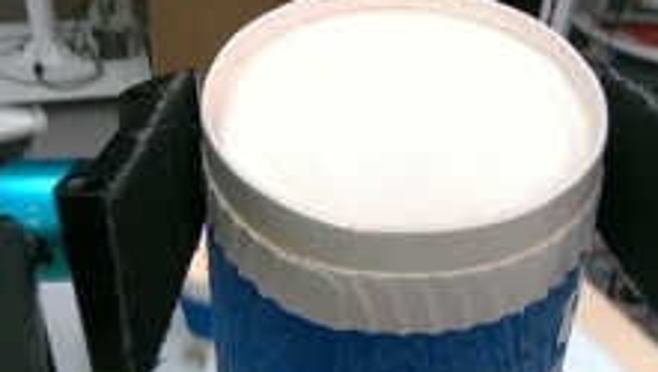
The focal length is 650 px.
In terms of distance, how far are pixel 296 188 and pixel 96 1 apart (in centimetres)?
259.4

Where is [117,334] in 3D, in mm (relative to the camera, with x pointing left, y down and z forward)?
(26, 18, 81)

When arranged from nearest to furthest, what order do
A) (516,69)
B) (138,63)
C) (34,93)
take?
(516,69)
(34,93)
(138,63)

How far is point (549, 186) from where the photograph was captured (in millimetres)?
84

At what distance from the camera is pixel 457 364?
0.085 meters

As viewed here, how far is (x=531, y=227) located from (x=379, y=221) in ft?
0.063

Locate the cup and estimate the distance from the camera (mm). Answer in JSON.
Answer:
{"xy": [400, 287], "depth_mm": 79}

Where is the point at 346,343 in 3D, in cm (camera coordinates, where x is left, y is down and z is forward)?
(-0.2, 2.0, 8.4)

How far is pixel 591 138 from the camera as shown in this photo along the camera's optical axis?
90 mm

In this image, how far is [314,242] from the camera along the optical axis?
7.9 centimetres

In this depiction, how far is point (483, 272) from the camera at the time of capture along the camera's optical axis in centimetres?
8.0

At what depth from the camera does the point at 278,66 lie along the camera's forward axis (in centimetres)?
10.1

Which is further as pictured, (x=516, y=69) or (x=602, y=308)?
(x=602, y=308)

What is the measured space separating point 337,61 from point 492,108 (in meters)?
0.026

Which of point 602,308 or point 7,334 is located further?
point 602,308

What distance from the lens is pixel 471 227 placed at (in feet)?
0.253

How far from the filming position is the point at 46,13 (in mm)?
2158
